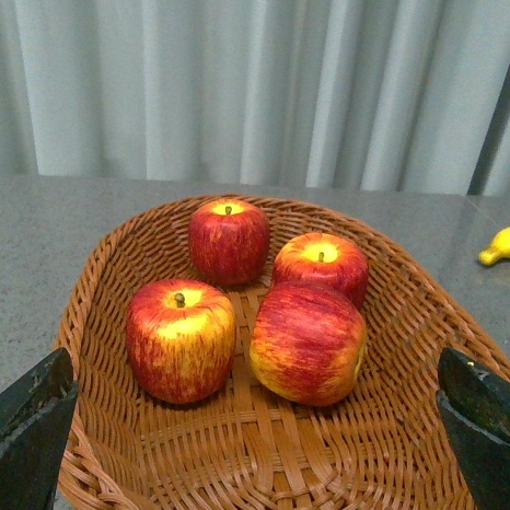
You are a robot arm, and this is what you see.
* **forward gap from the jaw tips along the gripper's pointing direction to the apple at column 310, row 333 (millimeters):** 108
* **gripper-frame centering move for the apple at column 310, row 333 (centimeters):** 4.6 to the right, 8.2 down
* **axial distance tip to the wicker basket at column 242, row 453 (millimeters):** 77
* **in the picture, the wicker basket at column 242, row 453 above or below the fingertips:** below
